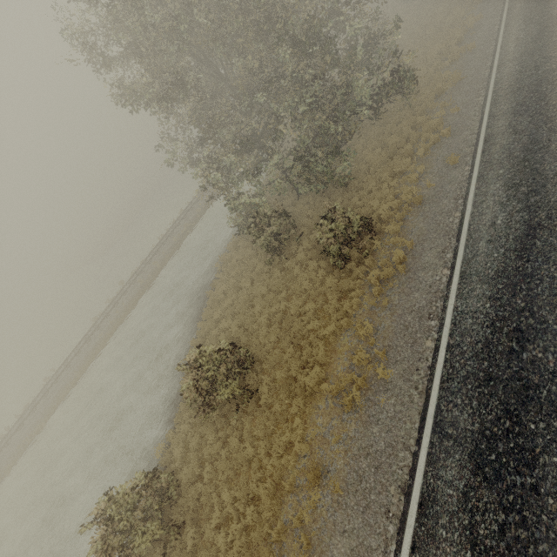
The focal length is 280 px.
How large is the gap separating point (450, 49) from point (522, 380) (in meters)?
24.2

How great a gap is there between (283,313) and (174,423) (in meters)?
7.99

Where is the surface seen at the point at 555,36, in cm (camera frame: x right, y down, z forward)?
(1422, -1239, 1429)

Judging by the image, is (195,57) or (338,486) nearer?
(338,486)

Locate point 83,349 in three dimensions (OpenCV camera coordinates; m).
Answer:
(-19.24, 6.98, 27.42)

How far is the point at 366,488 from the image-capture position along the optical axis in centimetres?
786

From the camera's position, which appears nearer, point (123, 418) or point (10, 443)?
point (123, 418)

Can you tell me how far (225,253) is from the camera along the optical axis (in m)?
21.7

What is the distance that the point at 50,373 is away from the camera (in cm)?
3173

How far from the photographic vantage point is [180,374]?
16.8m

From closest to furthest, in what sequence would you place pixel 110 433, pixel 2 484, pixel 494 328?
pixel 494 328 → pixel 110 433 → pixel 2 484

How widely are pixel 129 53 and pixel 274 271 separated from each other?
1282 cm

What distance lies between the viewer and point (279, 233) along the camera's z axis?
1614 centimetres

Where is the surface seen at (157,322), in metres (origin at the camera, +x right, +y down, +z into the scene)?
(-10.14, 3.67, 23.25)

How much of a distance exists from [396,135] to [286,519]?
20.5 meters

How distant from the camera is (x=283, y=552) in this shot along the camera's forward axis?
8.12 metres

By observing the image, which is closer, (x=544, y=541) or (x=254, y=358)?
(x=544, y=541)

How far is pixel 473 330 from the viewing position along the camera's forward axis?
848 centimetres

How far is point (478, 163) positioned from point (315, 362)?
37.3ft

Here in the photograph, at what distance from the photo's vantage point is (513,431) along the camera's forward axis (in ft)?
21.8

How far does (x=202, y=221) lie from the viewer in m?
32.6

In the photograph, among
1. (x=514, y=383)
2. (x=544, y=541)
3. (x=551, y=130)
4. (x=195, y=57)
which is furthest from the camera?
(x=195, y=57)
